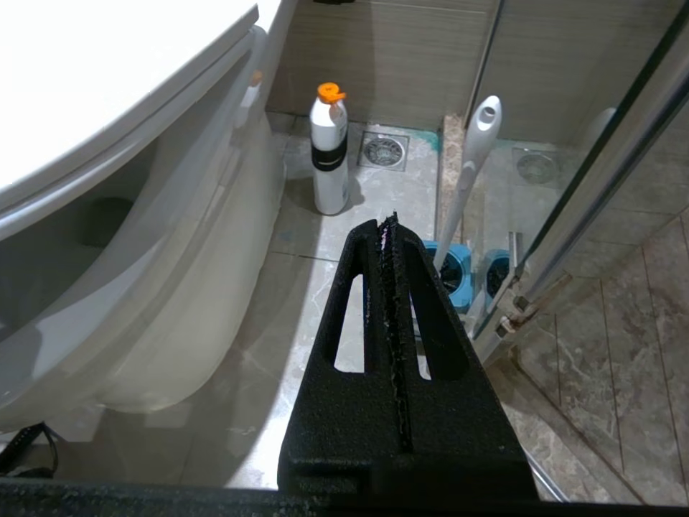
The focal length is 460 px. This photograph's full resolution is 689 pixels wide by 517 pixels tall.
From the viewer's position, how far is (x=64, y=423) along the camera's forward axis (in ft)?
2.33

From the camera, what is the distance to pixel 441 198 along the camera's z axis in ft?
2.83

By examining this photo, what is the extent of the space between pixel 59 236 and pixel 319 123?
1.295 feet

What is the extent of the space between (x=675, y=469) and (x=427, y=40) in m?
0.78

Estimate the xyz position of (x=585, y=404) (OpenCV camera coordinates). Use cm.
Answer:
(36.5, 22.1, 70.2)

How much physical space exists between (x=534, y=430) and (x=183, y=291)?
20.57 inches

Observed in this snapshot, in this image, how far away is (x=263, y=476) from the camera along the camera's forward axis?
2.206 feet

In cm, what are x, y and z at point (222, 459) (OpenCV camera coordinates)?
(-18.3, 30.0, 68.5)

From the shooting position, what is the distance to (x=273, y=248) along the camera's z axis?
85.7 cm

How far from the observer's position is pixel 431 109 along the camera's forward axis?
0.96 m

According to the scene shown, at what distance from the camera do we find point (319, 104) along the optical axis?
68.2 cm

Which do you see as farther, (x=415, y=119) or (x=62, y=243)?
(x=415, y=119)

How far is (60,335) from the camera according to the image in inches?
13.06

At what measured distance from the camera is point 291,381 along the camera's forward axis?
2.412 feet

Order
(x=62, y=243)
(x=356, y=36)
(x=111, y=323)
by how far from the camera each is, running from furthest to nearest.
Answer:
(x=356, y=36)
(x=62, y=243)
(x=111, y=323)

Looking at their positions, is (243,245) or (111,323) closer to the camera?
(111,323)

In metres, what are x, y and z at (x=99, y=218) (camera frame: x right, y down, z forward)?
(-0.336, -0.055, 0.622)

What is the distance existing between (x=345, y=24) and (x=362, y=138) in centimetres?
23.7

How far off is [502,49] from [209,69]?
0.52 metres

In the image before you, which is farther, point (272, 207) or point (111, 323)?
point (272, 207)

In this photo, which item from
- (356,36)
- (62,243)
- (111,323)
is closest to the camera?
(111,323)

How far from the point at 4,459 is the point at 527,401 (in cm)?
77.4

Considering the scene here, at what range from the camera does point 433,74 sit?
0.89m
